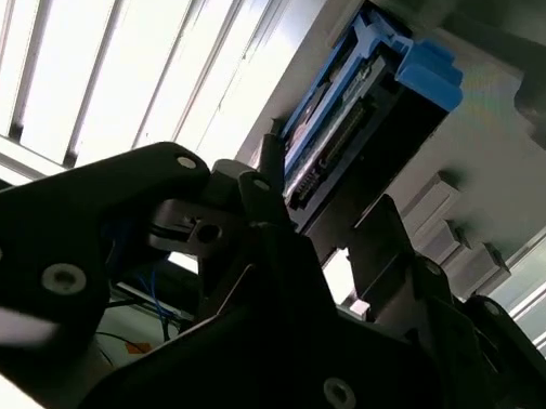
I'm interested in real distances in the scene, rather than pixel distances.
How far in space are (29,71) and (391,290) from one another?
10.92 inches

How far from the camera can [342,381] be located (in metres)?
0.07

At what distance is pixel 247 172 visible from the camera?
0.407 feet

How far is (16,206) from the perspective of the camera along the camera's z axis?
0.251ft

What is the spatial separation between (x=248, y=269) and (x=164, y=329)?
1339 millimetres

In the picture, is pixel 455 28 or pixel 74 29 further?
pixel 74 29

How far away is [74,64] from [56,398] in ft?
0.87

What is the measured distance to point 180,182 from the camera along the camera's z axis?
0.342ft

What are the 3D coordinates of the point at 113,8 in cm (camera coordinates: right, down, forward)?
(-9.4, -11.6, 26.0)

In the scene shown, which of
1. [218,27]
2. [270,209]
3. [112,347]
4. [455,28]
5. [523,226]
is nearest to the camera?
[270,209]

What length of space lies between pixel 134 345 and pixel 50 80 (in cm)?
129.6

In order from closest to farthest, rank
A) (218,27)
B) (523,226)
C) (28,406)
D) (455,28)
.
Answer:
(28,406) → (455,28) → (218,27) → (523,226)

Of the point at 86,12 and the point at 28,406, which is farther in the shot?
the point at 86,12

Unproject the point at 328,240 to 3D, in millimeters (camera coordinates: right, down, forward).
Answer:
(18, 12, 137)

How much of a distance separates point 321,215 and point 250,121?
164 mm

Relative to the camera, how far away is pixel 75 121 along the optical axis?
0.984ft

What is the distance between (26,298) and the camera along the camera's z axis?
0.06 m

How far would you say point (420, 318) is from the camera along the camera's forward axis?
0.09 m

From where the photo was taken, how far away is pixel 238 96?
0.28m

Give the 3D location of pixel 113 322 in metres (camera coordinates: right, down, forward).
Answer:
(-0.505, 0.377, 1.365)

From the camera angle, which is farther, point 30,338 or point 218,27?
point 218,27

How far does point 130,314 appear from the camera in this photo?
4.379 ft

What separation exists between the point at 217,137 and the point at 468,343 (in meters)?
0.23
